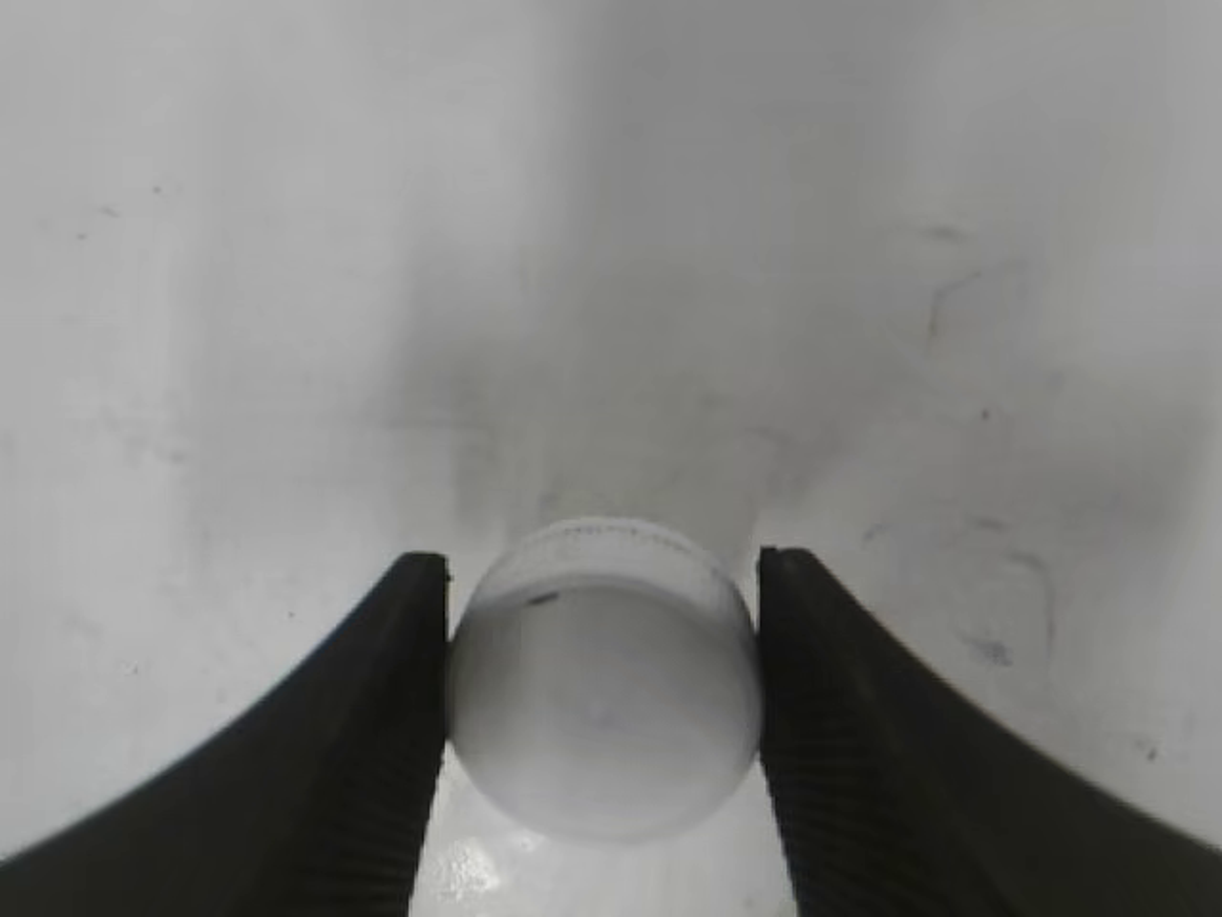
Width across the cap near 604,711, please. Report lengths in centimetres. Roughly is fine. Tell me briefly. The breadth of the cap near 604,711 is about 4 centimetres.
